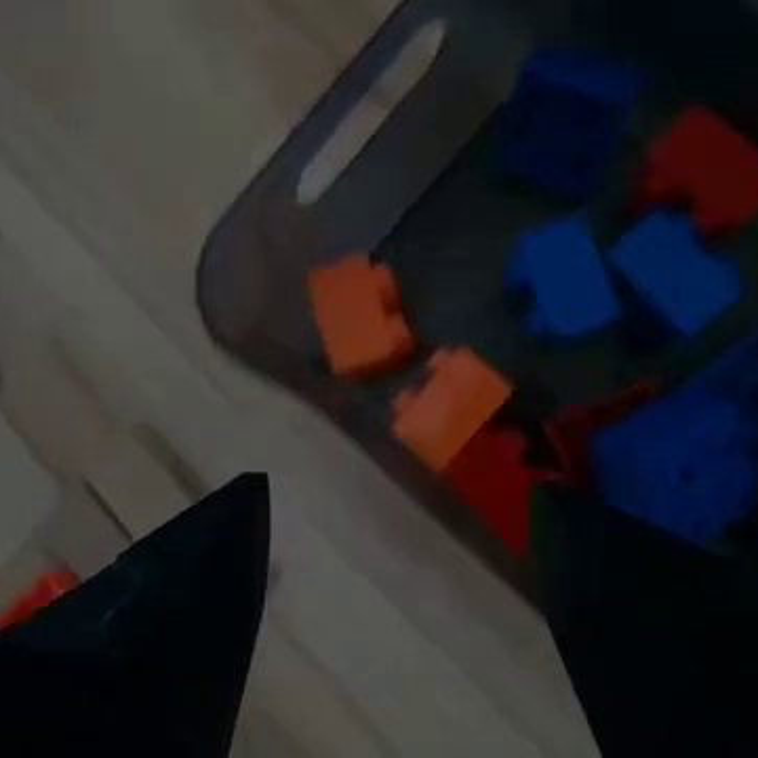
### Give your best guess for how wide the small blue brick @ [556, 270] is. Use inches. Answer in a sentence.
The breadth of the small blue brick @ [556, 270] is about 0.8 in.

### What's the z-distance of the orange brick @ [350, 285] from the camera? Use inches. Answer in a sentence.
Along the camera's viewing axis, the orange brick @ [350, 285] is 7.9 in out.

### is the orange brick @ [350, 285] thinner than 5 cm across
Yes.

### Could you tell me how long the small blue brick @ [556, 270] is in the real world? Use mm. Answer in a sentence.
The estimate for the length of the small blue brick @ [556, 270] is 31 mm.

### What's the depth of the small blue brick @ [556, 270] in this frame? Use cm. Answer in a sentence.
The distance between the lens and the small blue brick @ [556, 270] is 18.8 cm.

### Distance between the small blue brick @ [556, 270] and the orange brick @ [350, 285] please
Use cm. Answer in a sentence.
The orange brick @ [350, 285] lies at a distance from the small blue brick @ [556, 270] of about 5.8 cm.

